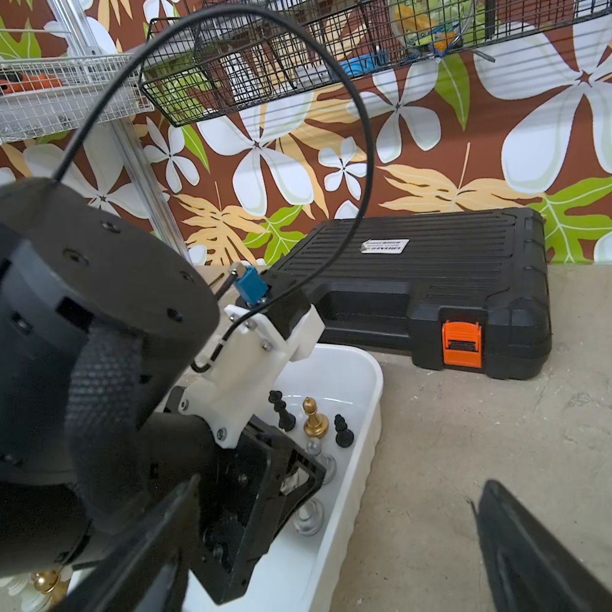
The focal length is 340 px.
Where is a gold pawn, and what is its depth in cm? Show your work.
Pixel: (315, 426)
Edge pixels: (315, 400), (316, 437)
Size in pixels = sqrt((316 - 315)**2 + (437 - 400)**2) = 37 px
True size ~ 3.6 cm
Depth = focal length * true size / size in pixels = 340 * 3.6 / 37 = 33.1 cm
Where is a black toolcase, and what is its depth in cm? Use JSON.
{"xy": [448, 300], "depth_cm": 34.3}
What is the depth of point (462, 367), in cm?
36.3
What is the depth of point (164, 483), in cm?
14.6
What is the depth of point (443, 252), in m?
0.436
